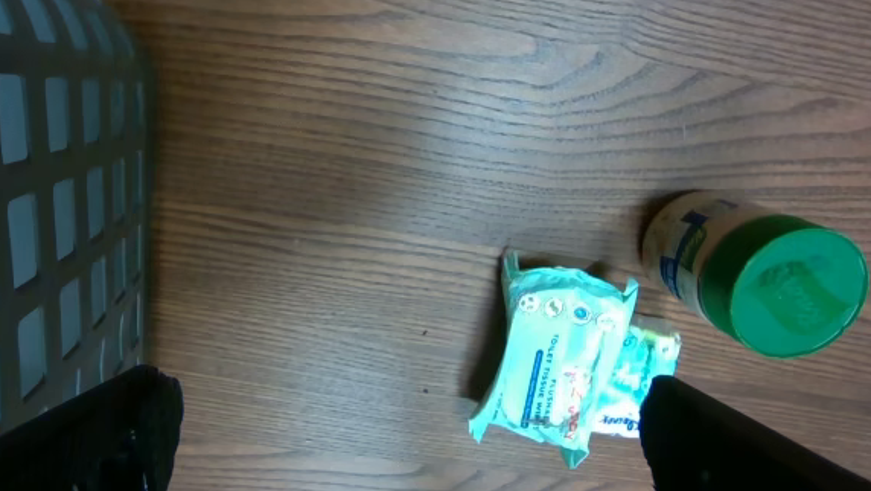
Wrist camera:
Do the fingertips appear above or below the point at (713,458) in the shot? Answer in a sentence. In the shot, the fingertips are above the point at (713,458).
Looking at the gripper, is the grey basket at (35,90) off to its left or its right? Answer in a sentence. Measured against the claw, the grey basket lies left.
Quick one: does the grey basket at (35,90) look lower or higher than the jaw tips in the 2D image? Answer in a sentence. The grey basket at (35,90) is higher in the 2D image.
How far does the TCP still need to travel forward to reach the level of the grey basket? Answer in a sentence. Measured along the approach axis, the fingertips are short of the grey basket by 7.2 cm.
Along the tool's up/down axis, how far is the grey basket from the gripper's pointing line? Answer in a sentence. To bring the jaws onto the grey basket vertically in the wrist view, the gripper should travel 4.4 cm up.
